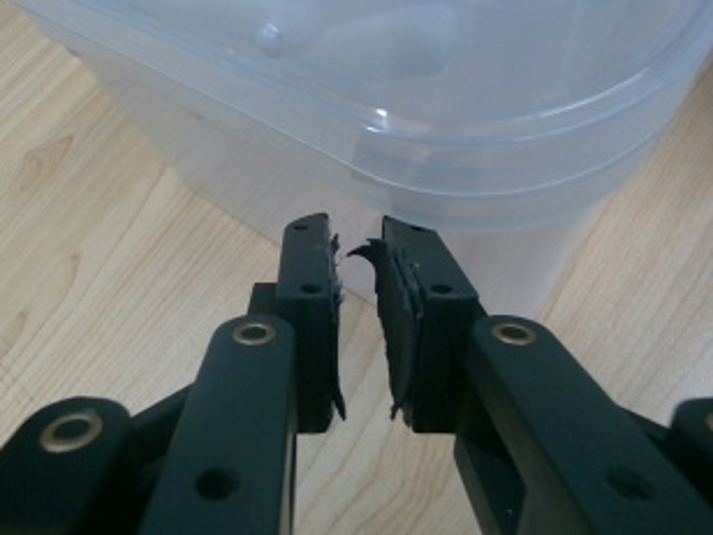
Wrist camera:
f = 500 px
> Give the depth of the spot at (x=186, y=248) relative to the camera. Use inches. Number only.
8.3
> The spot at (x=346, y=441) is how far from the camera in inches? Number only.
6.5
> Depth-wise, the spot at (x=376, y=494) or the spot at (x=65, y=362): which comes first?
spot at (x=376, y=494)
> What depth does the camera see the spot at (x=315, y=378) at in inches? Number only.
3.3
> From the camera, how far is the spot at (x=82, y=302) in inches? Number only.
8.2
> For this image, determine the depth of the spot at (x=193, y=299). Use inches. Number only.
7.8
